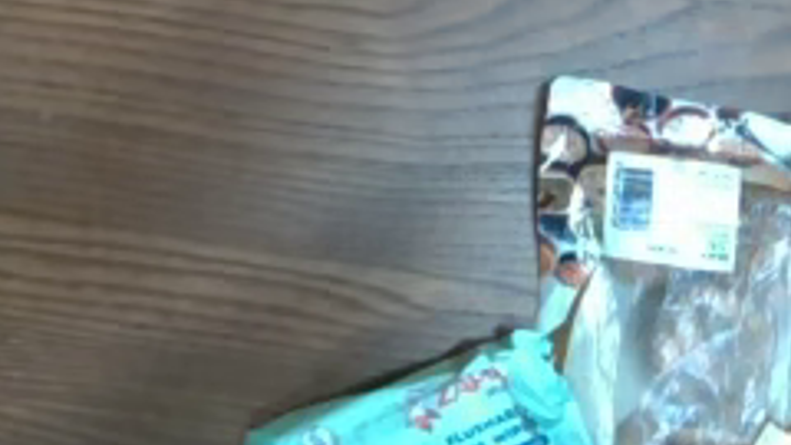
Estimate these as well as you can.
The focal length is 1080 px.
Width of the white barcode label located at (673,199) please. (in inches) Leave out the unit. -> 1.9
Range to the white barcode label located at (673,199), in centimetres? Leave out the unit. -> 40.7
